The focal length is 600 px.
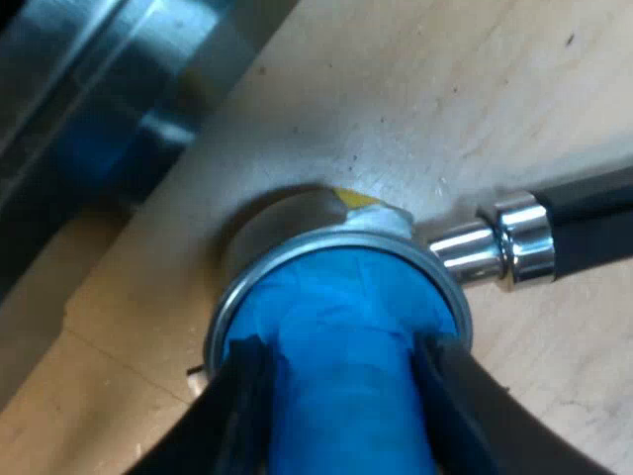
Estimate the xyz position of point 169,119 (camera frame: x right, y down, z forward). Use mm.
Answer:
(-31, -26, 120)

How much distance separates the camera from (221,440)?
0.08 m

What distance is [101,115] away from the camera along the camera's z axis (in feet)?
0.35

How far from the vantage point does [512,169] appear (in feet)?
0.58

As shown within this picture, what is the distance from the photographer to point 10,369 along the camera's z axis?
0.13m

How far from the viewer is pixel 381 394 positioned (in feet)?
0.30

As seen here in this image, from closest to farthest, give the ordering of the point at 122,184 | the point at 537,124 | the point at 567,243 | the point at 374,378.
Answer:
the point at 374,378 → the point at 122,184 → the point at 567,243 → the point at 537,124

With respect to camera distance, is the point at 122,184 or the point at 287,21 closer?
the point at 122,184

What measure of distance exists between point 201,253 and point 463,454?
10.0cm

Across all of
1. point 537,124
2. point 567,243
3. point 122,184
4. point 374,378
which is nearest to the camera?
point 374,378

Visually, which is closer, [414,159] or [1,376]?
[1,376]

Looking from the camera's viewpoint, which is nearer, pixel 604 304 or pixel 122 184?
pixel 122 184

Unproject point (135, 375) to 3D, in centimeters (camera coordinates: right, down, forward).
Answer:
(-5.2, 3.4, 16.7)

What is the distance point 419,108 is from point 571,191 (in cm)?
4.6

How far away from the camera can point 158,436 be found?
0.558 feet

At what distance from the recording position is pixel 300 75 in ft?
0.54

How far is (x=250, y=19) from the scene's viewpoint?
12.1cm

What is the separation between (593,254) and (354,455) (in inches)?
4.17

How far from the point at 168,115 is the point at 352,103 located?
63 millimetres

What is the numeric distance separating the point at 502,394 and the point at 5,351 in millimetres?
98

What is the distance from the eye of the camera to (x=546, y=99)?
175 mm

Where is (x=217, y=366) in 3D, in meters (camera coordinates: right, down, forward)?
(-0.023, 0.024, 0.126)
